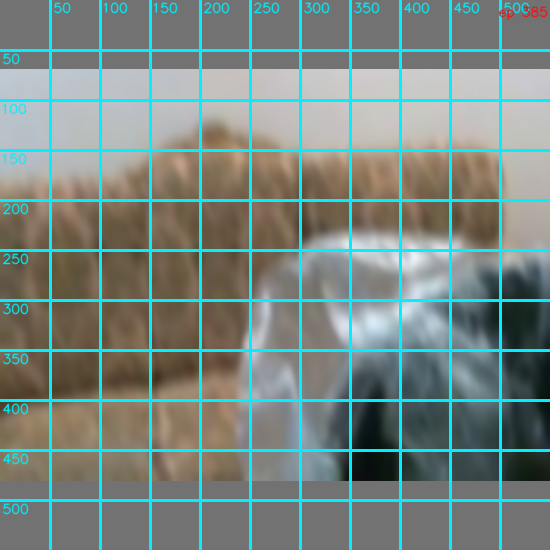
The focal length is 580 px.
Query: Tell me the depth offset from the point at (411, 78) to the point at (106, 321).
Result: -1.6 feet
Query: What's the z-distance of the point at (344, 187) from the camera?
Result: 6.5 feet
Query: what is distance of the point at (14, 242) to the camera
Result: 5.7 feet
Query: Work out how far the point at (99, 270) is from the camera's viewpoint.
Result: 5.9 feet
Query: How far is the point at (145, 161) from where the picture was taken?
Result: 6.8 feet
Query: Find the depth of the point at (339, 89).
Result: 7.3 feet
